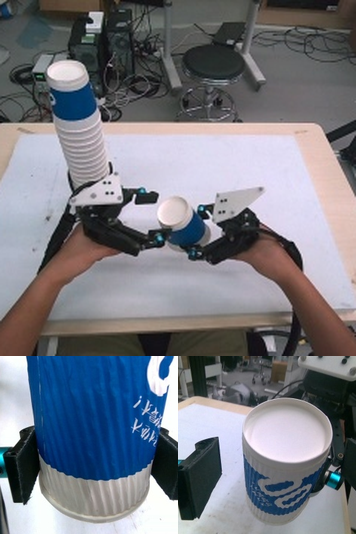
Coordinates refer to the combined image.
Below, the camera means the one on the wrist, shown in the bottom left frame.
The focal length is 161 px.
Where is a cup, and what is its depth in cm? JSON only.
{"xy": [96, 418], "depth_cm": 6.3}
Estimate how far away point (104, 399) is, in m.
0.06
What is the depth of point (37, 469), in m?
0.10
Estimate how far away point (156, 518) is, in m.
0.19
